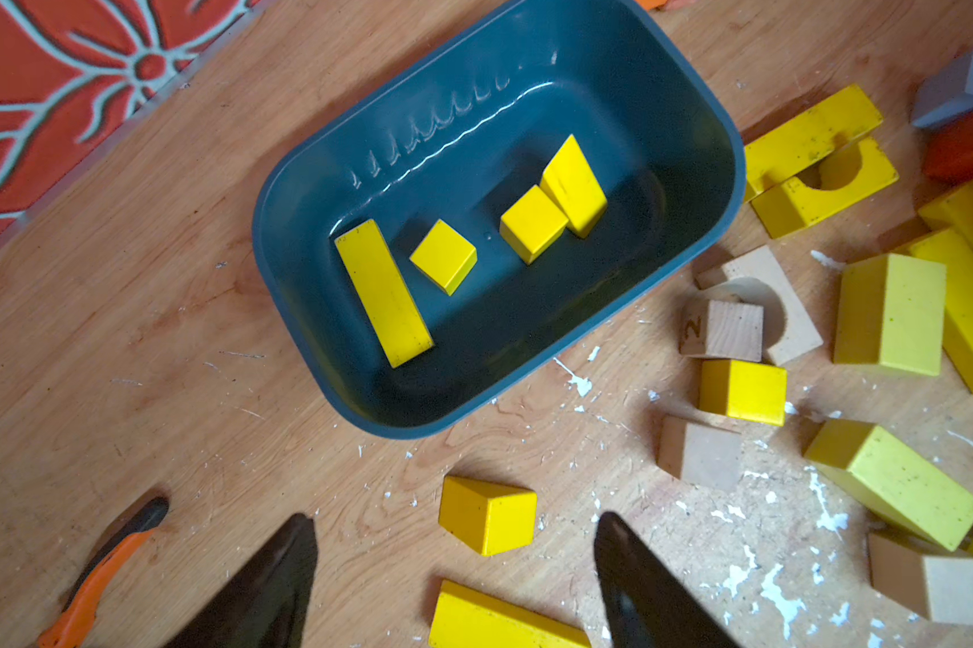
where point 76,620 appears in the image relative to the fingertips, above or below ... Below
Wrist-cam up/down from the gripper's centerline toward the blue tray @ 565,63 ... Up
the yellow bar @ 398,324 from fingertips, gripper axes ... Left: 3 centimetres, down: 3 centimetres, forward: 15 centimetres
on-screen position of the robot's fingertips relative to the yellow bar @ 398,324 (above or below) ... Below
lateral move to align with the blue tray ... Right: 8 centimetres
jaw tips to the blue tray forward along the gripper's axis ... 24 centimetres
